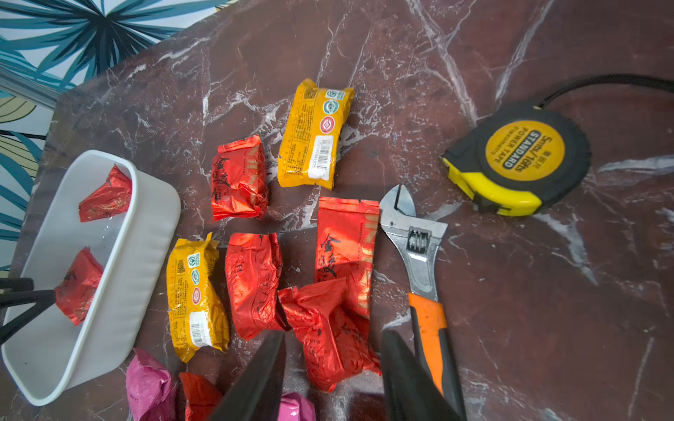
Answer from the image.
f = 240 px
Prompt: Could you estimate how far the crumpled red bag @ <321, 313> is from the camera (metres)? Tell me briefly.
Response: 0.16 metres from the camera.

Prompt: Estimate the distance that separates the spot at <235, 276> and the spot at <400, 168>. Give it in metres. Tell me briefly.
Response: Around 0.18 metres, point to point.

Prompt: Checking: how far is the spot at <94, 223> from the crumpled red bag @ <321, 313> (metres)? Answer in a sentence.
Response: It's about 0.38 metres.

